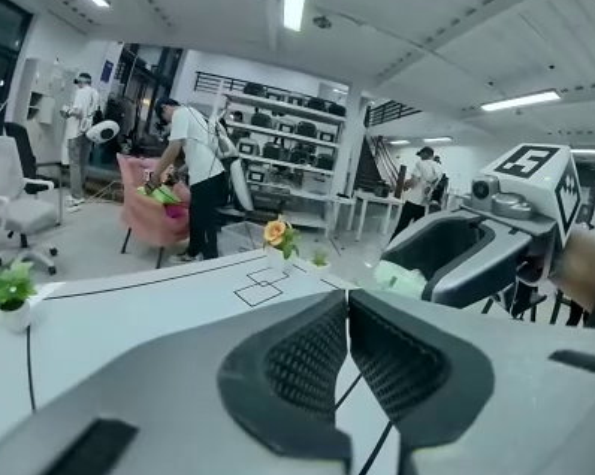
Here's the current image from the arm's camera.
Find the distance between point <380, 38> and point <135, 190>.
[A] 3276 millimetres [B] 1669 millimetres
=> A
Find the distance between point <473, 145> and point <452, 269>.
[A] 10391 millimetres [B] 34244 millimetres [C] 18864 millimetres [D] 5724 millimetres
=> D
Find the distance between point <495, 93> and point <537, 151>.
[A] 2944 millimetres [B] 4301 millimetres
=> B
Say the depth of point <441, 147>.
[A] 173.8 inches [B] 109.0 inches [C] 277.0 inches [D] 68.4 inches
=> A
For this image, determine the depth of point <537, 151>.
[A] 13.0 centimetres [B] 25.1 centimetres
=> A
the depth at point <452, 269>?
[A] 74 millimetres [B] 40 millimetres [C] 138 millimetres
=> C
